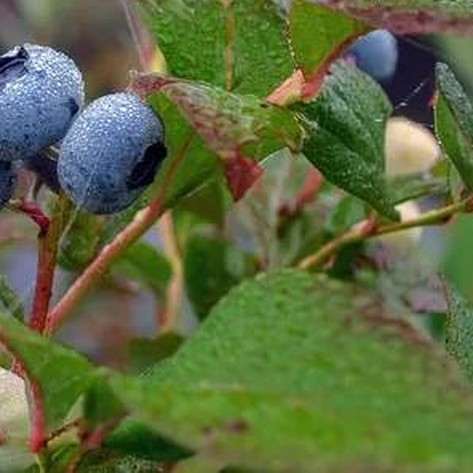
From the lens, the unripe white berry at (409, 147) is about 24.7 cm away.
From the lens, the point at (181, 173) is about 19.3 cm away.
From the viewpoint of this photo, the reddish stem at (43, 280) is 19.2 cm away.
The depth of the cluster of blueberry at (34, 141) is 18.9 cm.
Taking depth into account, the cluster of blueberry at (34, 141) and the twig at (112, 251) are 2.0 cm apart.
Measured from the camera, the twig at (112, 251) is 19.8 cm away.
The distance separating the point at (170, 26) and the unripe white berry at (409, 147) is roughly 6.5 cm.
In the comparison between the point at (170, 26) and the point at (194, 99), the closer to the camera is the point at (194, 99).
